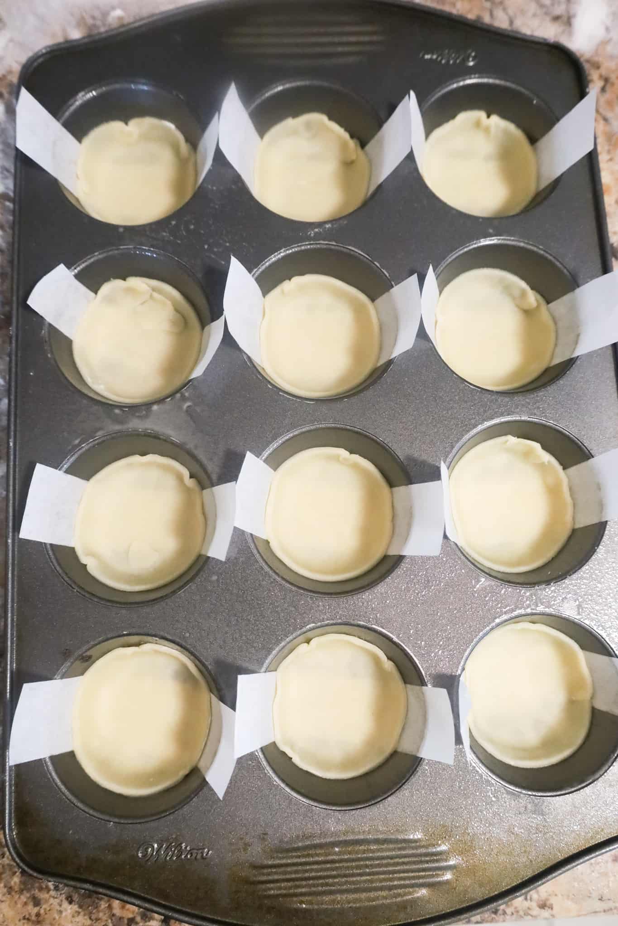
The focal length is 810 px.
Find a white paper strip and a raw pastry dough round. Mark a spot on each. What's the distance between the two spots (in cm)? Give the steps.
White paper strip: pixel (56, 729), depth ≈ 29.9 cm
Raw pastry dough round: pixel (140, 720), depth ≈ 31.0 cm
Offset in the image plane ≈ 2.9 cm
Depth offset = 31.0 - 29.9 = 1.1 cm
Total distance = sqrt(offset in the image plane^2 + depth offset^2) = sqrt(2.9^2 + 1.1^2) = 3.1 cm
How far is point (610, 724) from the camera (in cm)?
30.6
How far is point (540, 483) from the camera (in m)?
0.331
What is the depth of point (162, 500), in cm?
32.3
